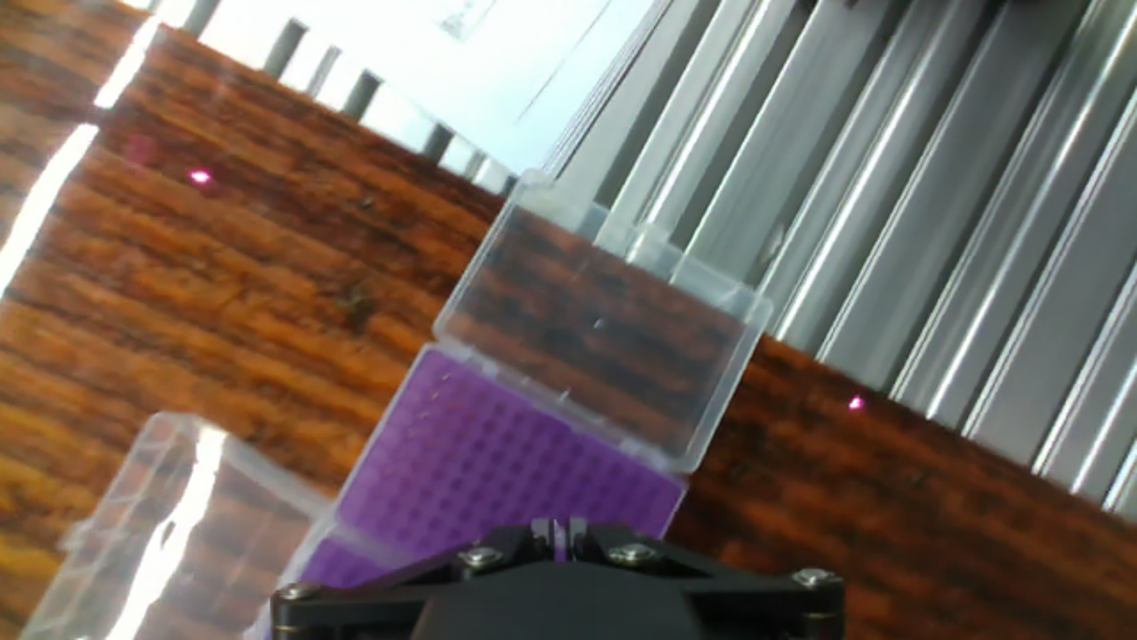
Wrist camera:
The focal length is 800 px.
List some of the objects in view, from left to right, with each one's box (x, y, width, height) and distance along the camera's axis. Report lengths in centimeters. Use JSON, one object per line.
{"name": "clear plastic box", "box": [21, 414, 309, 226], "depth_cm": 35.5}
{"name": "silver metal rack", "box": [249, 0, 888, 521], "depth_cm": 37.9}
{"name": "white paper sheet", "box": [293, 0, 368, 172], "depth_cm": 36.5}
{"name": "purple plastic box", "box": [304, 347, 380, 240], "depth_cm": 32.0}
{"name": "clear plastic box", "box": [433, 172, 340, 301], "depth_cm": 36.7}

